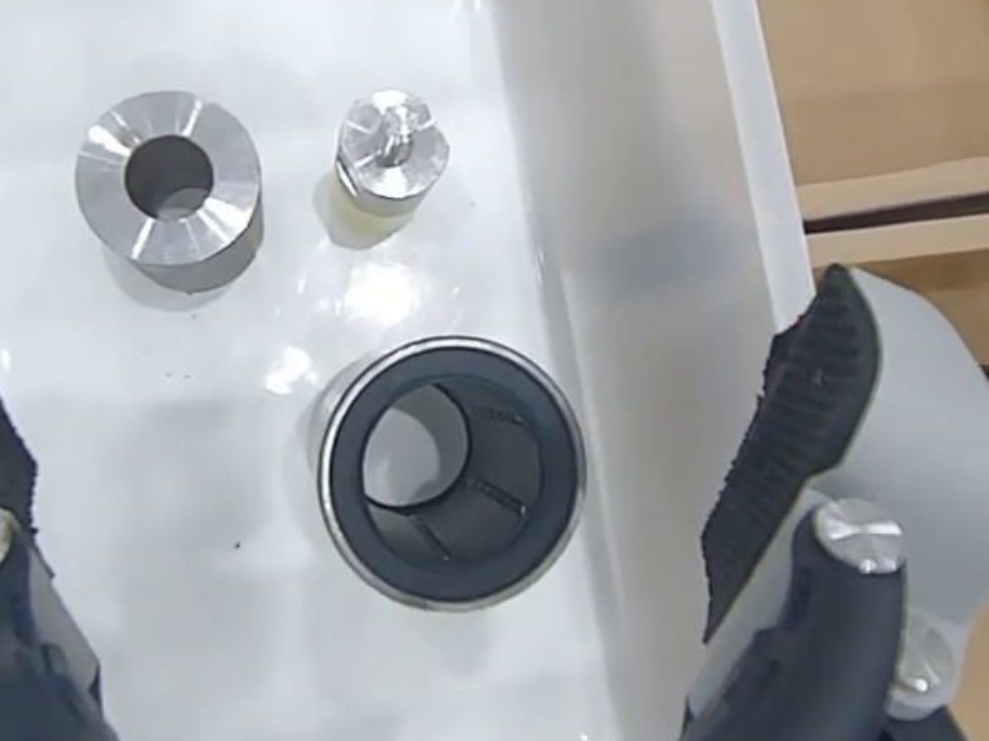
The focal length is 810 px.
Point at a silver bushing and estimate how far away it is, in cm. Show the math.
Pixel: (171, 193)
Endpoints: (76, 191), (260, 191)
Apparent size = 260 − 76 = 184 px
Physical size ≈ 3.7 cm
Distance = focal length × physical size / apparent size = 810 × 3.7 / 184 = 16.3 cm
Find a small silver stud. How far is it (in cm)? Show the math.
Pixel: (394, 144)
Endpoints: (340, 128), (438, 178)
Apparent size = √((438 − 340)² + (178 − 128)²) = 110 px
Physical size ≈ 2.5 cm
Distance = focal length × physical size / apparent size = 810 × 2.5 / 110 = 18.4 cm
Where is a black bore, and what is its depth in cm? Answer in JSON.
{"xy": [449, 472], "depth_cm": 21.9}
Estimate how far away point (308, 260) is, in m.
0.222
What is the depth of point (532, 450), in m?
0.157
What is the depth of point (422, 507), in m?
0.212
